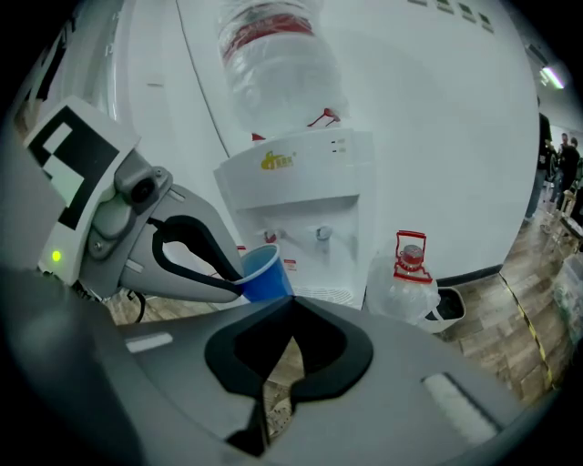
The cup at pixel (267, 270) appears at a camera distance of 12.7 centimetres.
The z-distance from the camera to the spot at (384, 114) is 29.7 centimetres.
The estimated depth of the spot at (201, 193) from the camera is 61.4 centimetres.
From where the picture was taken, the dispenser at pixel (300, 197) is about 22.8 centimetres away.
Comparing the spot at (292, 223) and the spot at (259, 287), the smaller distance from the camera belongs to the spot at (259, 287).
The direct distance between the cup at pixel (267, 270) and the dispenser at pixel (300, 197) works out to 14.3 centimetres.
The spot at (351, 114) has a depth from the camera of 24.4 centimetres.
